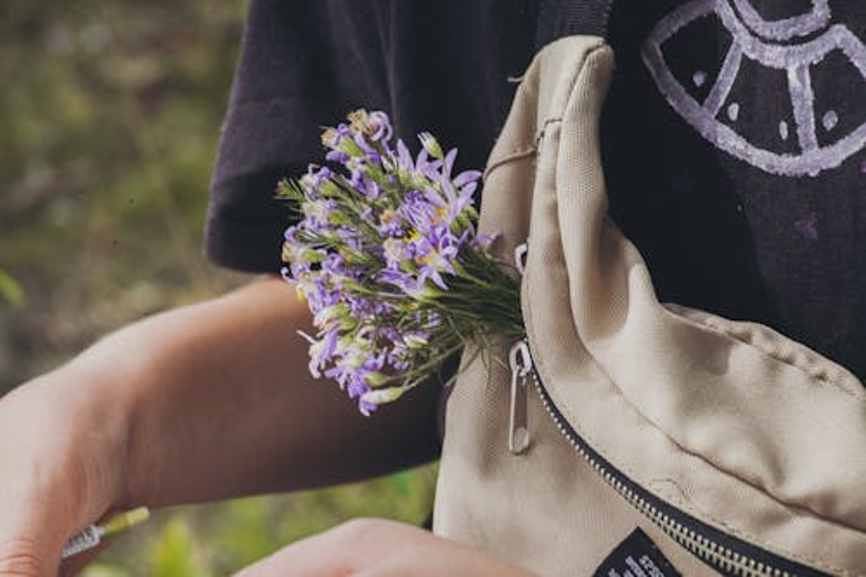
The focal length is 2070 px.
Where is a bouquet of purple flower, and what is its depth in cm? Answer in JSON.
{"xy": [394, 260], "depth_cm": 68.8}
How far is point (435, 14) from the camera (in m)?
0.790
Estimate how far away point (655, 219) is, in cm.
71.8
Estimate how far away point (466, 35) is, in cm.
78.8
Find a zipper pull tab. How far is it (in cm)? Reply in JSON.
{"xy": [518, 397], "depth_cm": 71.7}
